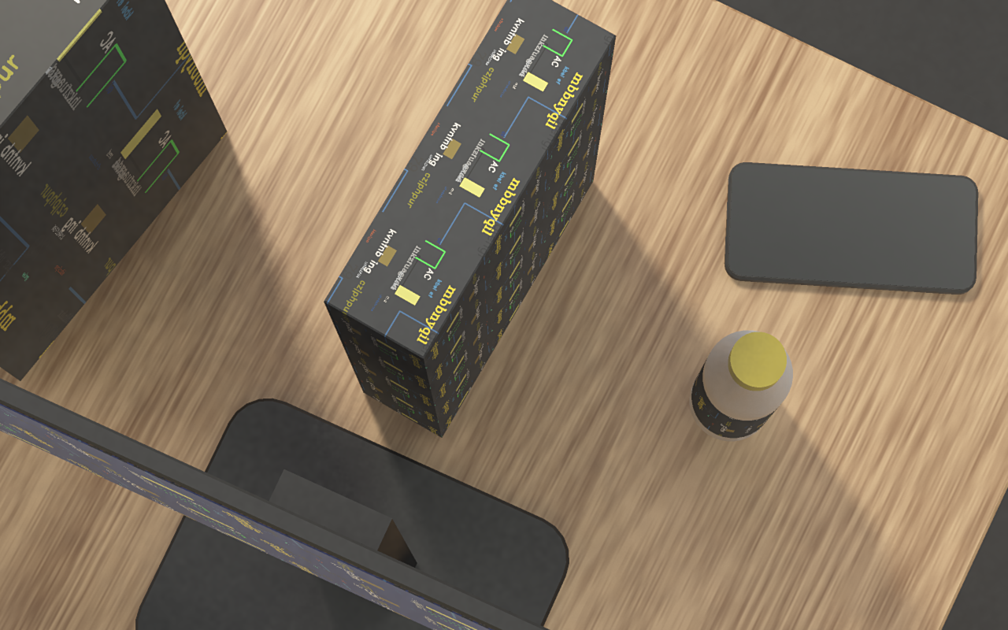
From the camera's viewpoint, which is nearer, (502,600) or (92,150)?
(92,150)

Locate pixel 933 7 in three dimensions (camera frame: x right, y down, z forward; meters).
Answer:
(0.441, -0.316, 2.139)

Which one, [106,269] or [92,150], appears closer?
[92,150]

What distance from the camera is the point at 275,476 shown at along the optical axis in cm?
123.1

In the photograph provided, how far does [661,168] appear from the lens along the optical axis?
4.189 ft

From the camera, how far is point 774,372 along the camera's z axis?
1.104 m

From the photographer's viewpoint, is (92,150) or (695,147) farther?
(695,147)

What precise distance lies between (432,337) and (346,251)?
11.89 inches

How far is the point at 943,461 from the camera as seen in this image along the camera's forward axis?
1.242 m

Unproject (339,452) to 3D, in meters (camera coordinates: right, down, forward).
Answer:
(-0.097, 0.081, 1.233)

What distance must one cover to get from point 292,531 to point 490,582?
0.489m

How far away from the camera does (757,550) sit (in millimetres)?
1232

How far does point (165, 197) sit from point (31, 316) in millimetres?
120

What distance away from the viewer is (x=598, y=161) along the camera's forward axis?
1.278 metres

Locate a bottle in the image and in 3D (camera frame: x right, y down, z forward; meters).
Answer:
(740, 385), at (0.127, 0.038, 1.114)

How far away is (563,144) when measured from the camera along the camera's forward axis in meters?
1.039

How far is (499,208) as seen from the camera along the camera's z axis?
98.8 centimetres

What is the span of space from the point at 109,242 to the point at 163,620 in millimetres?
224
